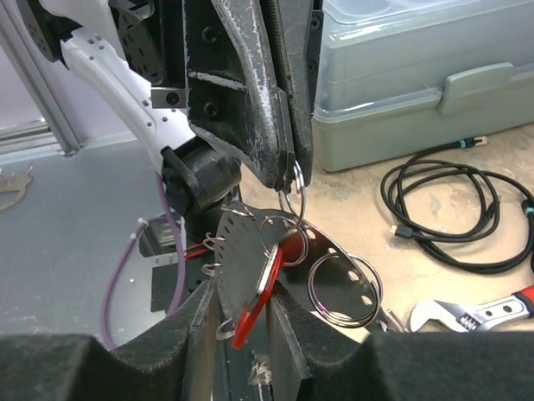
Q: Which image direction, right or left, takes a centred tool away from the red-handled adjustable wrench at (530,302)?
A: Left.
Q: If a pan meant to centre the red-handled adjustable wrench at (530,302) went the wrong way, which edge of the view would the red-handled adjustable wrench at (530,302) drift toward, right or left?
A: Right.
